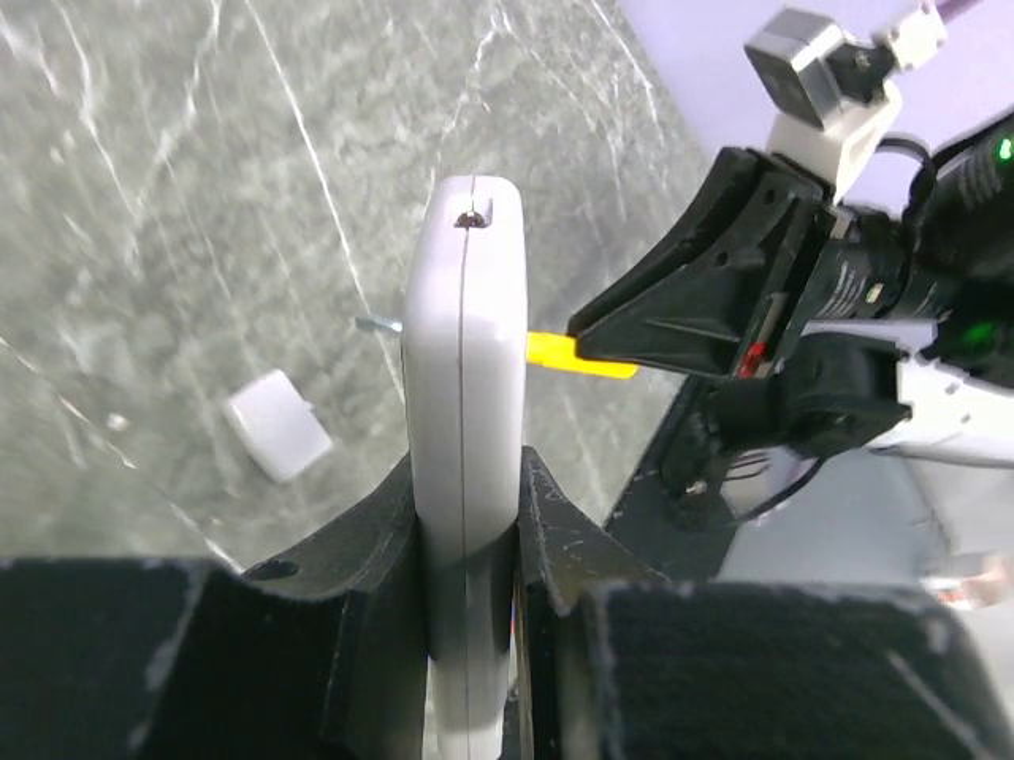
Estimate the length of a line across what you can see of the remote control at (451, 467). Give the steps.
Real span ≈ 1.6 cm
Opposite edges: (411, 467), (520, 467)
Span in pixels = 520 − 411 = 109 px
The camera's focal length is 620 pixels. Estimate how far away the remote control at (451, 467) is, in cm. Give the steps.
Depth = focal length × real span / span in pixels = 620 × 1.6 / 109 = 9.1 cm
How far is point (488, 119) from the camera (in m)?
0.45
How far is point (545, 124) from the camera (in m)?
0.49
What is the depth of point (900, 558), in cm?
76.8
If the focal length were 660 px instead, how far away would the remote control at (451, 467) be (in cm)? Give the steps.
Depth = focal length × real span / span in pixels = 660 × 1.6 / 109 = 9.7 cm
